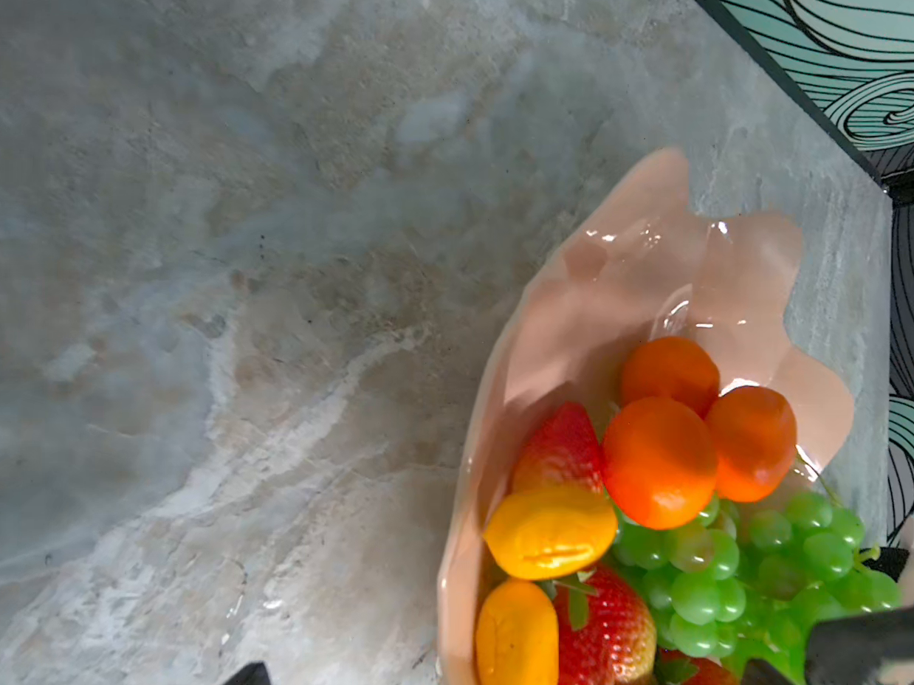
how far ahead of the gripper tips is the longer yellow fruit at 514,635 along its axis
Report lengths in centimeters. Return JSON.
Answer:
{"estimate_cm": 3.2}
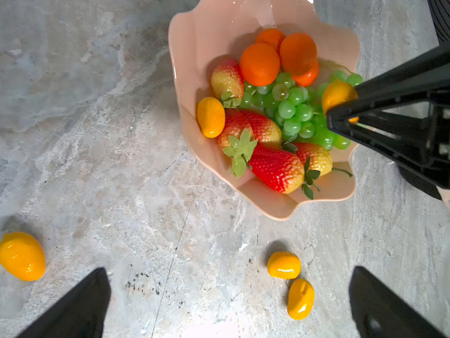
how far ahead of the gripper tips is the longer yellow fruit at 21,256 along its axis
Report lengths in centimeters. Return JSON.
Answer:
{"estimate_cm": 6.5}
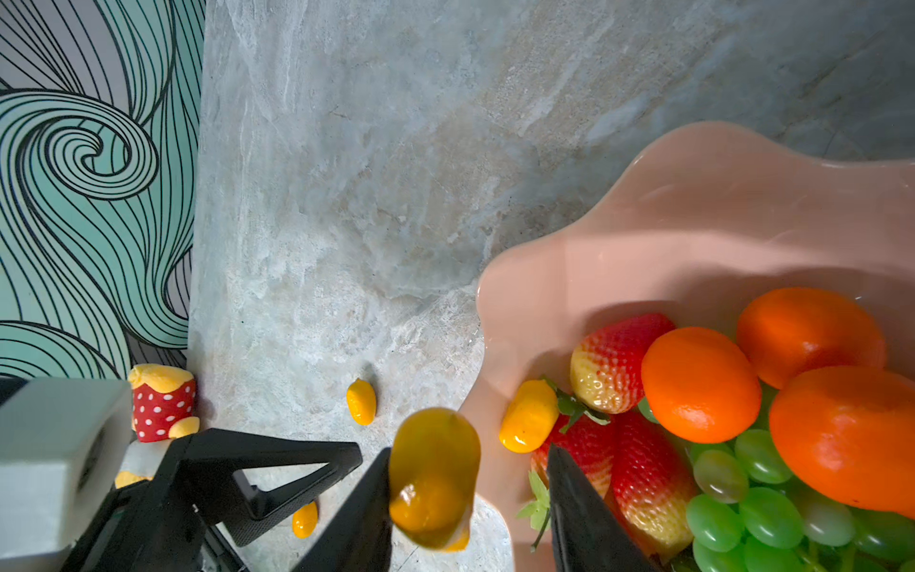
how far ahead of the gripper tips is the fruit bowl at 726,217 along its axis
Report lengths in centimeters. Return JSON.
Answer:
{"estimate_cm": 7.4}
